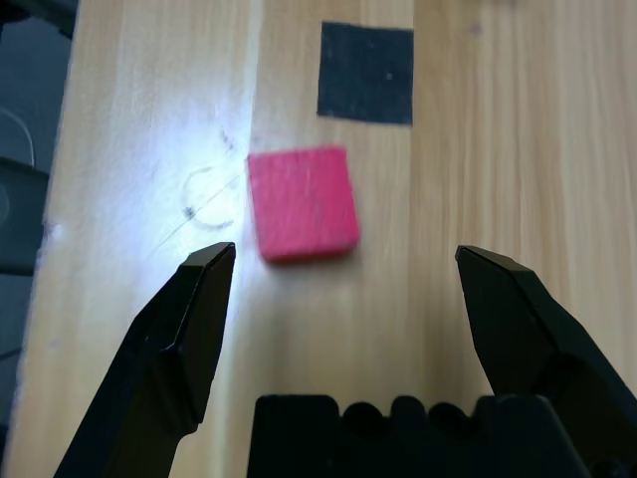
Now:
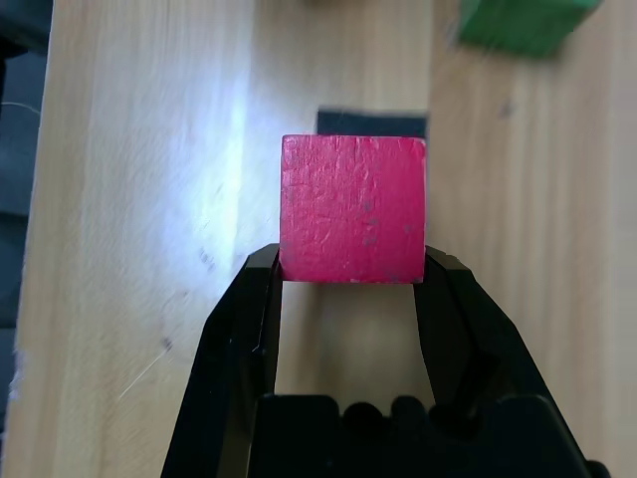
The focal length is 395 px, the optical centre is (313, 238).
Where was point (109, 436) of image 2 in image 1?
[135, 295]
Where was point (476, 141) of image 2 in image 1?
[453, 52]
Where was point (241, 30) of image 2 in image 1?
out of view
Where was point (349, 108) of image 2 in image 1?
[349, 22]
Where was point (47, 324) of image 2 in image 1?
[76, 196]
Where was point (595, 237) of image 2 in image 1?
[552, 128]
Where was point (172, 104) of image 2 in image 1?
[196, 14]
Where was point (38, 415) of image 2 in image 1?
[66, 277]
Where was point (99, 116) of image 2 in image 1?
[128, 21]
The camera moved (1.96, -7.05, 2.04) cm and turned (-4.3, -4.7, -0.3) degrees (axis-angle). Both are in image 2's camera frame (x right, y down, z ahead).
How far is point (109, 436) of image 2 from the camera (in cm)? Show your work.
Same point in image 1: (135, 295)
Lens distortion: small
Without the rotation = (135, 295) rotated by (4.3, 4.7, 0.3) degrees = (174, 263)
Parallax in y = 263 − 436 = -173 px
Pixels from centre = 263 − 238 = 25 px
Depth = (focal length × move down − pixels from centre × move ahead) ÷ parallax = (395 × (-7.05) − 25 × 2.04) ÷ (-173) = (-2784.75 − 51) ÷ (-173) = -2835.75 ÷ (-173) = 16.4 cm
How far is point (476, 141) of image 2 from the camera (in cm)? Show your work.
Same point in image 1: (453, 52)
Lens distortion: small
Without the rotation = (453, 52) rotated by (4.3, 4.7, 0.3) degrees = (498, 8)
Parallax in y = 8 − 141 = -133 px
Pixels from centre = 8 − 238 = -230 px
Depth = (focal length × move down − pixels from centre × move ahead) ÷ parallax = (395 × (-7.05) − (-230) × 2.04) ÷ (-133) = (-2784.75 − (-469.2)) ÷ (-133) = -2315.55 ÷ (-133) = 17.4 cm
